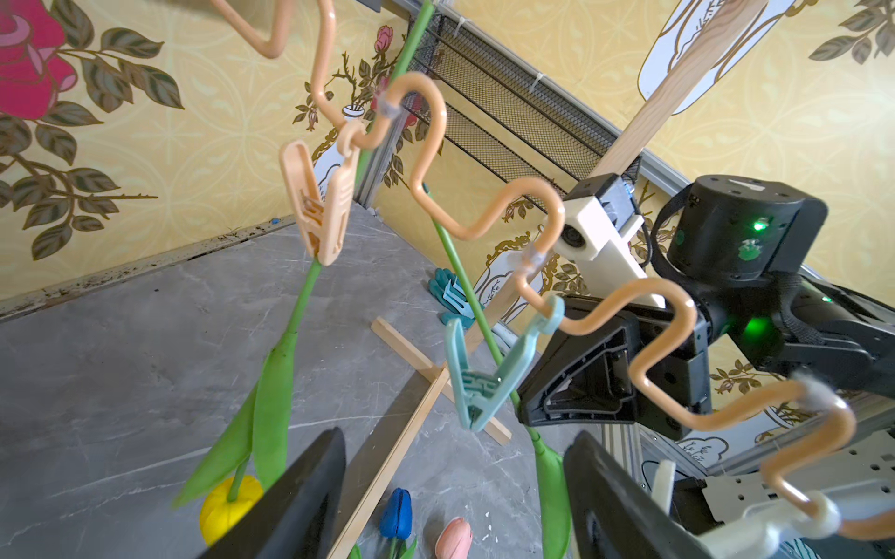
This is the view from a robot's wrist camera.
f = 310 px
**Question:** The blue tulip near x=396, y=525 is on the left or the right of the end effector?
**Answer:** left

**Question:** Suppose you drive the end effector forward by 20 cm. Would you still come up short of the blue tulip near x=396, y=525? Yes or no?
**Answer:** no

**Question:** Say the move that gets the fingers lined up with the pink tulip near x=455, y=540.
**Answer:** right: 0.6 cm and down: 30.3 cm

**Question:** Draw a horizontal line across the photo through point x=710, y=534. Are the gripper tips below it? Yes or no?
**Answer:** no

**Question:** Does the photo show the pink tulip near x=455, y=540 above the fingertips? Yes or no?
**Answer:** no

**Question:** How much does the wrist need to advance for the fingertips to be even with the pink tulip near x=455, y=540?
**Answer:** 11.3 cm

